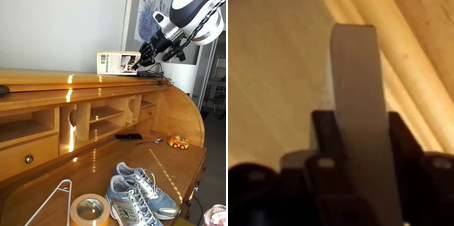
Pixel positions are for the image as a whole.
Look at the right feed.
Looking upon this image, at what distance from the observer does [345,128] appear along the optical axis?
0.156m

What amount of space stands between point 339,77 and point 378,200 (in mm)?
44

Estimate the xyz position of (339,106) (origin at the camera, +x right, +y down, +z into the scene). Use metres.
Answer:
(-0.001, -0.002, 0.160)

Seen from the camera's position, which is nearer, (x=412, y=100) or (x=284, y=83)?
(x=412, y=100)

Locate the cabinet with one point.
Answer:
[249, 52]

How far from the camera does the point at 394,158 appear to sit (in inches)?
5.75

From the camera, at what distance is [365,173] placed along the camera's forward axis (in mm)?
148

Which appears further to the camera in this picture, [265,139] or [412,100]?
[265,139]

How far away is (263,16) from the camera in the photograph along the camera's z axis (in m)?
0.233

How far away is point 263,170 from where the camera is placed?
121 millimetres

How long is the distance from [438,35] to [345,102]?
4.03 inches

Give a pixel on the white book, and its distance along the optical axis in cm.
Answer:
(357, 60), 17.0 cm

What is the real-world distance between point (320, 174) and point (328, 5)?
0.335ft

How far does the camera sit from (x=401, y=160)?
14.2 cm

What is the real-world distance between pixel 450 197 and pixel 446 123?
0.125 m

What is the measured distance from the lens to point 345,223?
0.322ft

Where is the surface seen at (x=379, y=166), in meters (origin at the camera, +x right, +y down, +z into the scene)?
(0.011, 0.016, 0.150)

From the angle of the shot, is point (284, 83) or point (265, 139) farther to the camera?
point (265, 139)

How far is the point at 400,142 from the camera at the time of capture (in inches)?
5.87
